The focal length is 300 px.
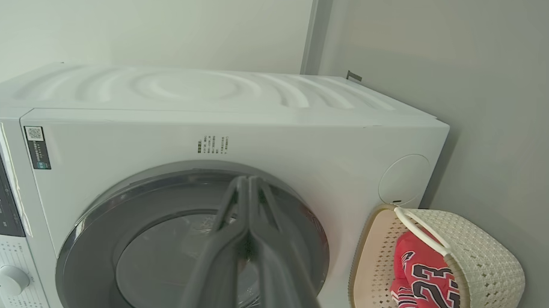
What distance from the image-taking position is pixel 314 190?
495 mm

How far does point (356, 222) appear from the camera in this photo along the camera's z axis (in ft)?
1.816

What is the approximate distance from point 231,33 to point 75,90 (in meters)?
0.548

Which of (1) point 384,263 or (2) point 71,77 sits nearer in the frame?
(2) point 71,77

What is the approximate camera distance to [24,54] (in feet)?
2.431

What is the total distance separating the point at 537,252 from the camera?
16.50 inches

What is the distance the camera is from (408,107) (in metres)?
0.561

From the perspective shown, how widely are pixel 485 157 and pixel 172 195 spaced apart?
48.1 cm

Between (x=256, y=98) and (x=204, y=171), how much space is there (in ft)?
0.575

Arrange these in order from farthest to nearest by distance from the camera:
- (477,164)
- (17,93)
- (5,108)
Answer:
(477,164)
(17,93)
(5,108)

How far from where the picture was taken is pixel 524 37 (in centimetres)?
45.3

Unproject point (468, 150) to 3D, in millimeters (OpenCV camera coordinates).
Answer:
(318, -5, 529)

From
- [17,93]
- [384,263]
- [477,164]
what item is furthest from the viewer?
[384,263]

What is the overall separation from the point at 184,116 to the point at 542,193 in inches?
18.99

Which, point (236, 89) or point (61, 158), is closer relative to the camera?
point (61, 158)

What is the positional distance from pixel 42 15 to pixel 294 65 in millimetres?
739

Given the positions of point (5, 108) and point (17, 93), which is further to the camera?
point (17, 93)

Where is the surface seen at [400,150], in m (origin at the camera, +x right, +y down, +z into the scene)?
(0.198, -0.004, 0.498)

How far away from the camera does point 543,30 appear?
16.78 inches

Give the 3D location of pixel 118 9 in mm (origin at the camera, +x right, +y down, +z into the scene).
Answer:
(-425, -397, 764)

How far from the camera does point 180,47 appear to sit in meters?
0.861

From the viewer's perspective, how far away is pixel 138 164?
0.404 metres

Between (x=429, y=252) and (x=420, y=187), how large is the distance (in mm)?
115
